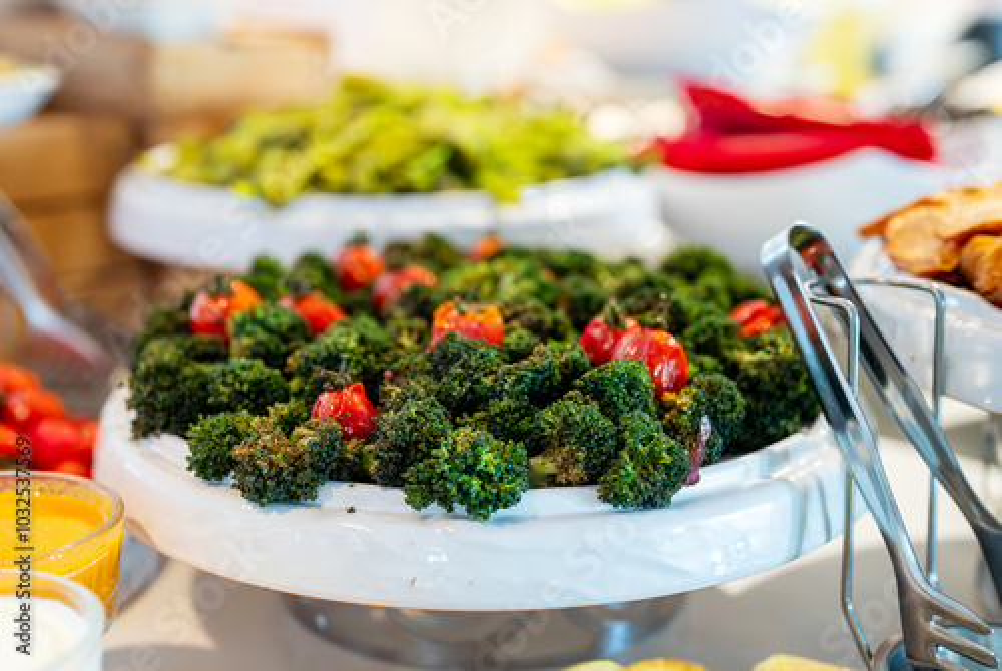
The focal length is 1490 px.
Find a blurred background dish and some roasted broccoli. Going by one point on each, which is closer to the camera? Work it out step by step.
Blurred background dish: at (792, 201), depth ≈ 119.9 cm
Roasted broccoli: at (469, 473), depth ≈ 57.7 cm
Depths: 57.7 < 119.9
Closer to the camera: roasted broccoli
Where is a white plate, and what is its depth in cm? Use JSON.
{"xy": [473, 551], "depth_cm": 57.6}
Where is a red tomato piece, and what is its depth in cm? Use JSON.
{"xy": [656, 357], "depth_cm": 65.2}
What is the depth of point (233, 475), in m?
0.605
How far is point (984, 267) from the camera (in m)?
0.642
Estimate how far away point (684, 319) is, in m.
0.711
